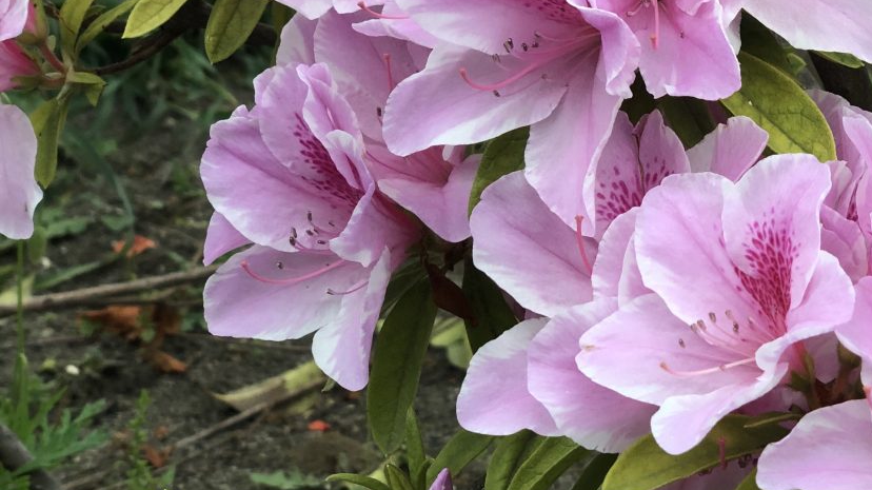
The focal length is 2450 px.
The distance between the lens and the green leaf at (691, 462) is 53 cm.
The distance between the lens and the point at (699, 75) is 55 cm.
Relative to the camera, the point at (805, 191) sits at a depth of 53 cm.
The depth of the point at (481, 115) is 57 cm.
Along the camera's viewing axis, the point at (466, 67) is 57 cm out.
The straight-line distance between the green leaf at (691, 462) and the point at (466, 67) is 11 cm.
